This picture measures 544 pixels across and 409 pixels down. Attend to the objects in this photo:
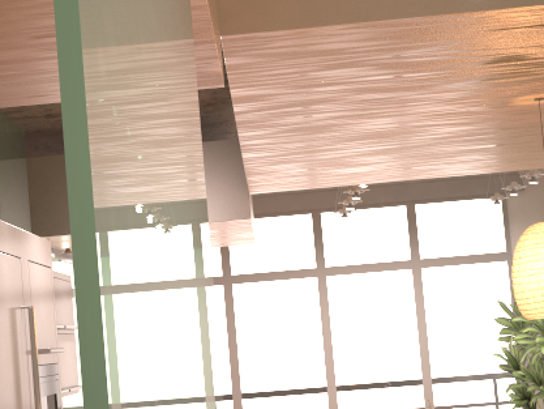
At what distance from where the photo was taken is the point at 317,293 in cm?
1244

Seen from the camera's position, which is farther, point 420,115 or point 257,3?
point 420,115

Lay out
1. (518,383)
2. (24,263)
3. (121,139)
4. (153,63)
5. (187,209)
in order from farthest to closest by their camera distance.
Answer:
(518,383)
(24,263)
(187,209)
(153,63)
(121,139)

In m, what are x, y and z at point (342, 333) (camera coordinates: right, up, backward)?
(0.75, -1.39, -12.39)

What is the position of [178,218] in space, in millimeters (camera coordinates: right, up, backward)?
(-104, -16, -1276)

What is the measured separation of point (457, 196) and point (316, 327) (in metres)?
2.07

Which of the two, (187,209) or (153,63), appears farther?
(187,209)

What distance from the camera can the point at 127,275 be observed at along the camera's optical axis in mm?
773

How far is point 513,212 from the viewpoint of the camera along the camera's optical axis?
12.5m

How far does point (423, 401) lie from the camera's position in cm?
1230

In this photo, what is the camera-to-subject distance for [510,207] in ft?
41.2

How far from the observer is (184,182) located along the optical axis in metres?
1.44

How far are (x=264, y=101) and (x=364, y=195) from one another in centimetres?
758

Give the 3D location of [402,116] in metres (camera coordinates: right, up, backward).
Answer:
(0.63, 0.42, -5.68)

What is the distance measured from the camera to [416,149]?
6765 mm

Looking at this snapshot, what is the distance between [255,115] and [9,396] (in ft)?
6.24

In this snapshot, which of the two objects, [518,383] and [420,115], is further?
[518,383]

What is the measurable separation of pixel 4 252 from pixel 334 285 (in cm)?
850

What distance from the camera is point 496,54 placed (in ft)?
14.9

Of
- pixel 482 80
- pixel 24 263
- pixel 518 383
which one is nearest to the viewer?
pixel 24 263

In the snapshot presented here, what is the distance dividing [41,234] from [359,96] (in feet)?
12.1

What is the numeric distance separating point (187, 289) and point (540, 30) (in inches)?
126

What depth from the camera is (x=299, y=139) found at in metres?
6.05
